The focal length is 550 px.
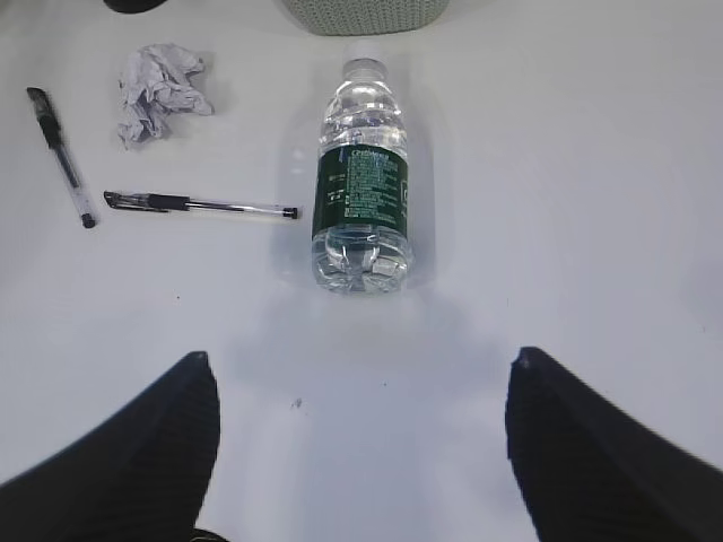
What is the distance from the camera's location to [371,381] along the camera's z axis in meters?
0.35

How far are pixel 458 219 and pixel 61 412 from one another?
0.30m

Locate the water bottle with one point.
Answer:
(362, 209)

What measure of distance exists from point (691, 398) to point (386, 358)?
17.7 centimetres

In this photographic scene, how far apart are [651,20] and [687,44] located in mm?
31

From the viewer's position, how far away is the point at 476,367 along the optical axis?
13.52 inches

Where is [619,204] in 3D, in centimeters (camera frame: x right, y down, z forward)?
(16.7, -2.9, 36.5)

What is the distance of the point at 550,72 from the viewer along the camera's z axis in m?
0.41

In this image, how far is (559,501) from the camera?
93 mm

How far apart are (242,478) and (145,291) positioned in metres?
0.15

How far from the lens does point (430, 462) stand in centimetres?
32.9

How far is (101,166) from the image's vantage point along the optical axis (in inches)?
17.36

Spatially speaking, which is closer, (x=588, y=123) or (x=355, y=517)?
(x=355, y=517)

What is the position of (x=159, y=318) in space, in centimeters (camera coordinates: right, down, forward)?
(-14.2, 4.8, 38.8)

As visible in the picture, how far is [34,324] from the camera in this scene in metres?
0.40

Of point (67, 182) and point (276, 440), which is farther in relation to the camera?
point (67, 182)

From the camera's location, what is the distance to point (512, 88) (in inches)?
16.05

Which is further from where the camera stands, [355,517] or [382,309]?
[382,309]
